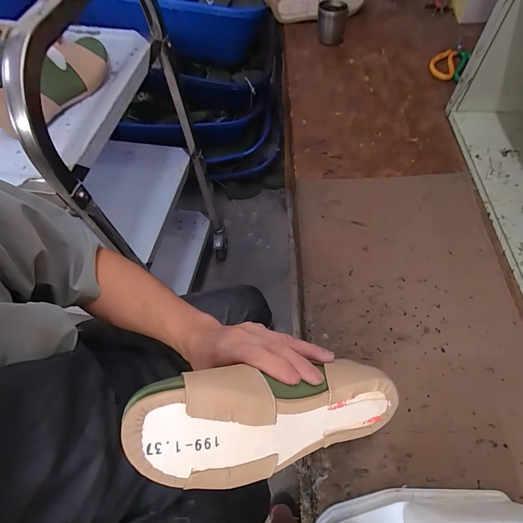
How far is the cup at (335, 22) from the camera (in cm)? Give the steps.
Opposite edges: (334, 0), (329, 46)
Actual span ≈ 10.5 cm
Span in the image = √((334 - 329)² + (46 - 0)²) = 46 px
Focal length ≈ 300 px
Depth = focal length · actual span / span in the image = 300 · 10.5 / 46 = 68.5 cm
